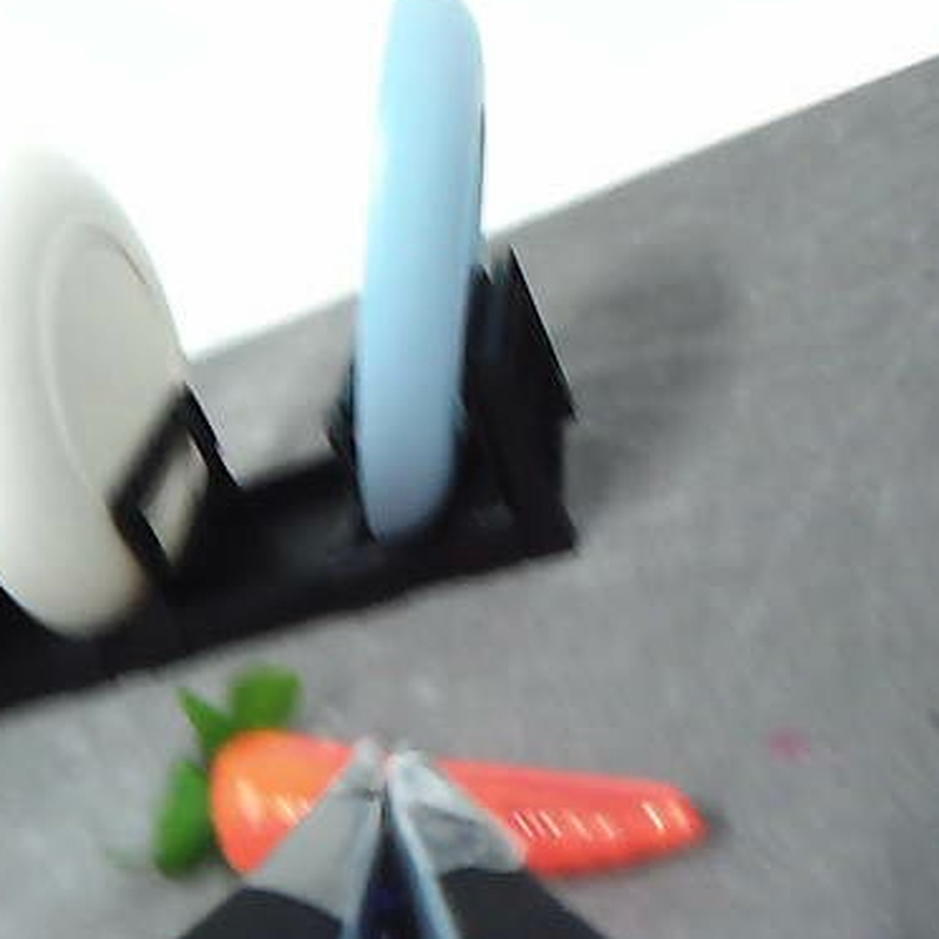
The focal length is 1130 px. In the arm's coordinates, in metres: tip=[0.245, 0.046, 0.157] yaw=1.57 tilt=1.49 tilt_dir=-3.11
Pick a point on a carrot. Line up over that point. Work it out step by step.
Carrot: at (577, 819)
Spot straight below the gripper: below the picture
Error right in the picture ≈ 0.006 m
Error up in the picture ≈ 0.121 m
Picture right, in the arm's axes = (cos(yaw), sin(yaw)) = (cos(1.57), sin(1.57)) = (0.001, 1.000)
Picture up, in the arm's axes = (-sin(yaw), cos(yaw)) = (-1.000, 0.001)
Move = error right · picture right + error up · picture up = 0.006 · (0.001, 1.000) + 0.121 · (-1.000, 0.001) = (-0.121, 0.006) m
New position = tip + move = (0.245, 0.046) + (-0.121, 0.006) = (0.124, 0.052) m
Length of the move = √((-0.121)² + 0.006²) = 0.121 m
Already lined up (within 0.02 m)? 0.121 ≥ 0.02, so no
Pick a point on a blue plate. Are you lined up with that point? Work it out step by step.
Blue plate: at (426, 245)
Spot straight below the gripper: below the picture
Error right in the picture ≈ 0.018 m
Error up in the picture ≈ 0.247 m
Picture right, in the arm's axes = (cos(yaw), sin(yaw)) = (cos(1.57), sin(1.57)) = (0.001, 1.000)
Picture up, in the arm's axes = (-sin(yaw), cos(yaw)) = (-1.000, 0.001)
Move = error right · picture right + error up · picture up = 0.018 · (0.001, 1.000) + 0.247 · (-1.000, 0.001) = (-0.247, 0.018) m
New position = tip + move = (0.245, 0.046) + (-0.247, 0.018) = (-0.002, 0.064) m
Length of the move = √((-0.247)² + 0.018²) = 0.248 m
Lined up (within 0.02 m)? 0.248 ≥ 0.02, so no
